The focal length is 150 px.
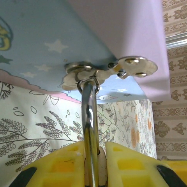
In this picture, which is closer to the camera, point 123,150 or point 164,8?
point 123,150

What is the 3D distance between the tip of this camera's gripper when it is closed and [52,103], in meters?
0.043

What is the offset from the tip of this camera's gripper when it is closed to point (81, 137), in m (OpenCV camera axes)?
(-0.013, 0.004, 0.040)

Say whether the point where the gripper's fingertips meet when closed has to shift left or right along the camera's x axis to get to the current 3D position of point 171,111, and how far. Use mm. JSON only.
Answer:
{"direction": "right", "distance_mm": 329}

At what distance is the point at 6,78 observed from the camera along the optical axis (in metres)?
0.072

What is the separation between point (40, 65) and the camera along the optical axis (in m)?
0.060

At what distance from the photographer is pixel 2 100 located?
0.075 metres

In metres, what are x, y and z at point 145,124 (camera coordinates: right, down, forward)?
(0.154, 0.091, 0.443)

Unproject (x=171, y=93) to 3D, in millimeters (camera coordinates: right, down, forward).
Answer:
(342, 3, 661)

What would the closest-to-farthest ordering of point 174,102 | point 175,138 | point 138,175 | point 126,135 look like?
point 138,175
point 126,135
point 175,138
point 174,102

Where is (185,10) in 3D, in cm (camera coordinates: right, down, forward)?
(34.4, -31.2, 56.1)

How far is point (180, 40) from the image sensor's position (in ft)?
2.257

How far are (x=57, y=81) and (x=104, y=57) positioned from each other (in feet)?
0.108

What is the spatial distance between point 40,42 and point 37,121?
6.0 cm

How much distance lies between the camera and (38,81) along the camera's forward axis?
7.7 cm

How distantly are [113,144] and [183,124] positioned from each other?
2.088 ft

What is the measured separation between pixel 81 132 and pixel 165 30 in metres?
0.695

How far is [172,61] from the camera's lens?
0.699m

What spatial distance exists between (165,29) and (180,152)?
0.515 m

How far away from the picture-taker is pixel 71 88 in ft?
0.287

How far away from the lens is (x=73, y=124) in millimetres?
126

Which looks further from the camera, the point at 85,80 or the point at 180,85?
the point at 180,85

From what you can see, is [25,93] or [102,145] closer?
[25,93]

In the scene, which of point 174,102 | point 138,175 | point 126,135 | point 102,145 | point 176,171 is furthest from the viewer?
point 174,102

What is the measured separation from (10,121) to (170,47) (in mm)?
793

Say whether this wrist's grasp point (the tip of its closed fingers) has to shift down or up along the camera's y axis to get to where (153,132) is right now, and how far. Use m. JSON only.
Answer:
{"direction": "down", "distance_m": 0.110}

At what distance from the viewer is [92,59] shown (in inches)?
2.23
